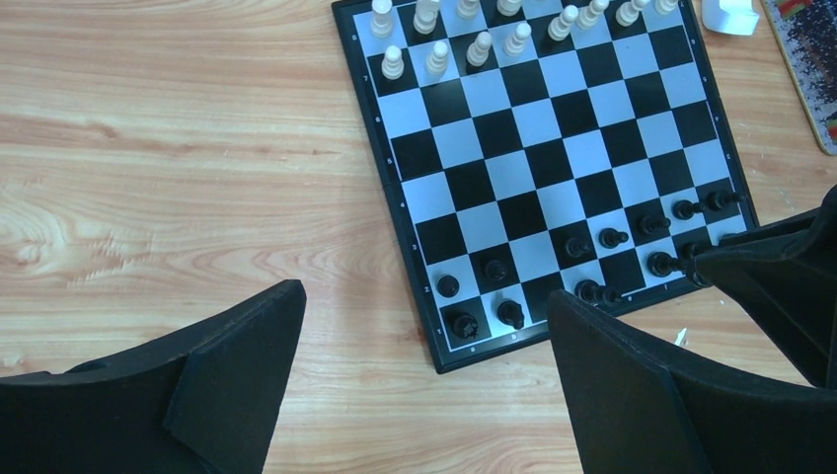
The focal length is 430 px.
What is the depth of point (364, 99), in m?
0.309
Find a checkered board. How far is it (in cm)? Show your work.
Position in the image: (539, 147)
Opposite edges: (384, 188), (715, 91)
Apparent size = √((715 - 384)² + (188 - 91)²) = 345 px
True size ≈ 27.6 cm
Distance = focal length × true size / apparent size = 430 × 27.6 / 345 = 34.4 cm
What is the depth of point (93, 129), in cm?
30.4
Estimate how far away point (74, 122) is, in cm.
30.3
